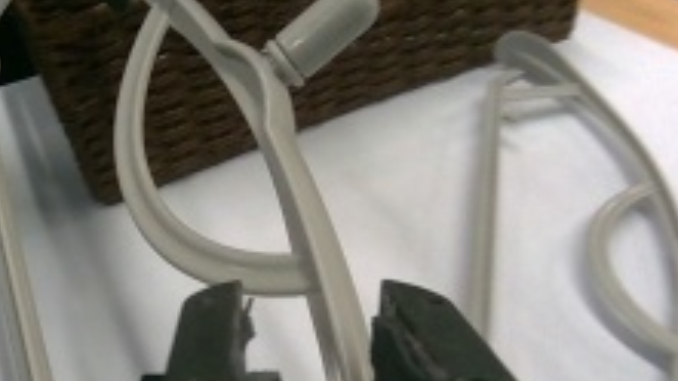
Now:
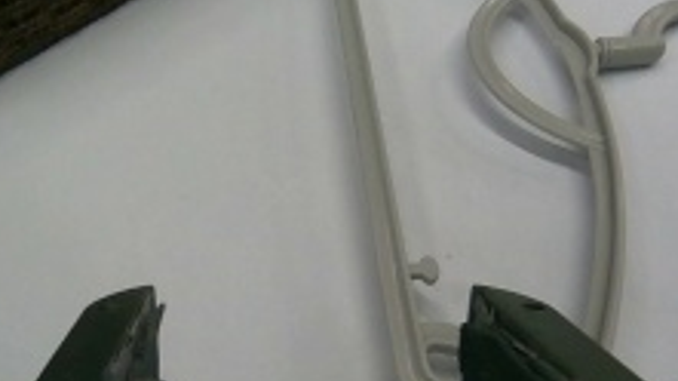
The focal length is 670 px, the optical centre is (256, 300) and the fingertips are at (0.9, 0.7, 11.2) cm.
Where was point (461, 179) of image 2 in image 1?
[553, 355]
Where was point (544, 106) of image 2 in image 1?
[644, 306]
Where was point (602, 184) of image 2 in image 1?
out of view
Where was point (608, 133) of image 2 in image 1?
out of view
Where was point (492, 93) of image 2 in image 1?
[600, 283]
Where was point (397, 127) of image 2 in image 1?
[508, 294]
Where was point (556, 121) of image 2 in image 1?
[652, 323]
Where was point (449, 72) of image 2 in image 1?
[566, 254]
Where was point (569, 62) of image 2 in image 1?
out of view
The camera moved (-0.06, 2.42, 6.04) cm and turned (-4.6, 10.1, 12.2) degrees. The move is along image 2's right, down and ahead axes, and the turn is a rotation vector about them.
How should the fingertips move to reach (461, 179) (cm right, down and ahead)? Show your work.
In image 1: (553, 355)
Lens distortion: small
Corrected for the turn = (553, 355) rotated by (4.6, -10.1, -12.2) degrees = (420, 252)
Parallax in y = 252 - 179 = 73 px
Pixels from centre = 252 - 300 = -48 px
Depth = (focal length * move down - pixels from centre * move ahead) / parallax = (670 * 2.42 - (-48) * 6.04) / 73 = (1621.4 - (-289.92)) / 73 = 1911.32 / 73 = 26.2 cm
Right of the camera = (x - centre x) * depth / focal length = (461 - 256) * 26.2 / 670 = 8.0 cm
Down from the camera = (y - centre y) * depth / focal length = (179 - 300) * 26.2 / 670 = -4.7 cm
Offset = (right, down, depth) - fingertips = (8.0, -4.7, 26.2) - (0.9, 0.7, 11.2) = (7.1, -5.4, 15.0) cm
Between the fingers? no
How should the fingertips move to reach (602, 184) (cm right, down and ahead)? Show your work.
In image 1: out of view, so can't triangulate
Depth ~ 24.9 cm
Right of the camera = (x - centre x) * depth / focal length = (602 - 256) * 24.9 / 670 = 12.9 cm
Down from the camera = (y - centre y) * depth / focal length = (184 - 300) * 24.9 / 670 = -4.3 cm
Offset = (right, down, depth) - fingertips = (12.9, -4.3, 24.9) - (0.9, 0.7, 11.2) = (12.0, -5.0, 13.7) cm
Between the fingers? no
